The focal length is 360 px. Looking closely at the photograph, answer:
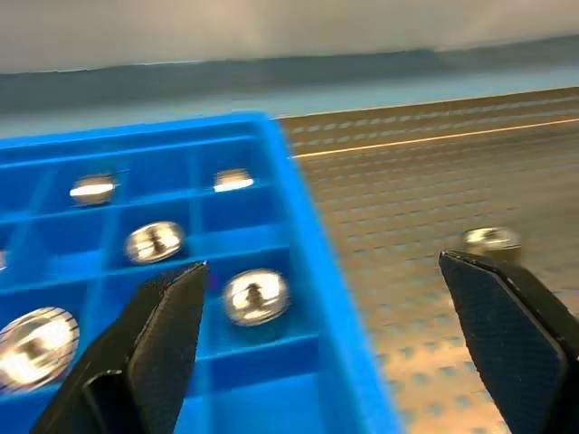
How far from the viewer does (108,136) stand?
0.826ft

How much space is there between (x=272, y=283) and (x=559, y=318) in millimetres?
147

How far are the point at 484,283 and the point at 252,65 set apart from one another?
49.9cm

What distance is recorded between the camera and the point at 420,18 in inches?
20.89

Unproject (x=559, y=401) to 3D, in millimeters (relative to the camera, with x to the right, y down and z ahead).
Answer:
(46, 32, 61)

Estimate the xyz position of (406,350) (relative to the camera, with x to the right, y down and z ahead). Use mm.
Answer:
(66, 75, 202)

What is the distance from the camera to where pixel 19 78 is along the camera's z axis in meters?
0.479

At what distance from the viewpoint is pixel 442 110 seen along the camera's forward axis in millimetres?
383

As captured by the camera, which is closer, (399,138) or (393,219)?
(393,219)

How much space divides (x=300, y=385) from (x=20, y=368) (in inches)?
5.16

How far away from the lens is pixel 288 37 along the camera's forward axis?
51.2cm

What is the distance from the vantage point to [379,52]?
55.7 cm

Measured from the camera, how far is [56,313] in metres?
0.179

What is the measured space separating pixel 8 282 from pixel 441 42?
24.76 inches

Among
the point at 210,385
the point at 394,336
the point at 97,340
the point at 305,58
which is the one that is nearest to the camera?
the point at 97,340

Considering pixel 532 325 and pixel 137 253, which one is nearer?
pixel 532 325

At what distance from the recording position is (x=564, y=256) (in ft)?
0.839

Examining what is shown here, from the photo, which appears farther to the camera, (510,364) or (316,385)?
(316,385)

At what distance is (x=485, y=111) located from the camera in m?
0.393

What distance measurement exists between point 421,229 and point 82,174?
0.834ft

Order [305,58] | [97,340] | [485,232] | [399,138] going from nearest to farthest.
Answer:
[97,340] < [485,232] < [399,138] < [305,58]

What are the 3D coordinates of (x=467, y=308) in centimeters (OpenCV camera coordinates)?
(4.5, 2.3, 9.1)
